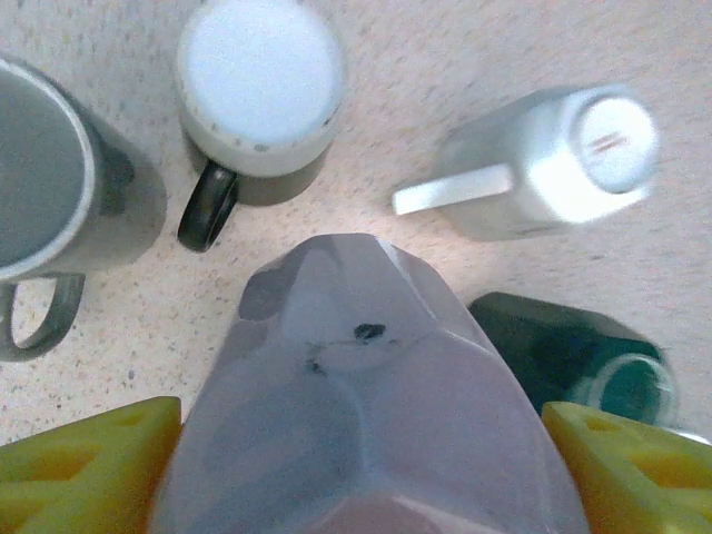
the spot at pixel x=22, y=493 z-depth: 6 centimetres
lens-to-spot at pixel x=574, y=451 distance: 8 centimetres
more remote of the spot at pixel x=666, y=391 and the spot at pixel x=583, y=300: The spot at pixel x=583, y=300
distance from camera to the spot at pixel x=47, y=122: 14 centimetres
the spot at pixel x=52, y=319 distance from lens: 22 centimetres
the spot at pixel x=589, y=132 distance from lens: 20 centimetres
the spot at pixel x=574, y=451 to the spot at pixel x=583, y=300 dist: 28 centimetres
